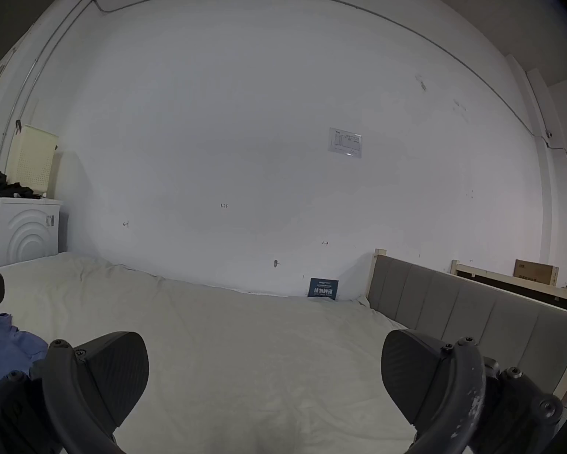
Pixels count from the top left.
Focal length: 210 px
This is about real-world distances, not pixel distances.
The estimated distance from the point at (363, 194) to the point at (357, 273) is 49.0 centimetres.
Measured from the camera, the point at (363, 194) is 123.5 centimetres away.
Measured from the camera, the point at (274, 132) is 116.8 centimetres away.
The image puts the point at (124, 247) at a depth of 106.9 centimetres.
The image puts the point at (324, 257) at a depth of 121.1 centimetres.
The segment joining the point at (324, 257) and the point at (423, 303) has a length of 63.4 centimetres.
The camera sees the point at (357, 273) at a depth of 123.7 centimetres.
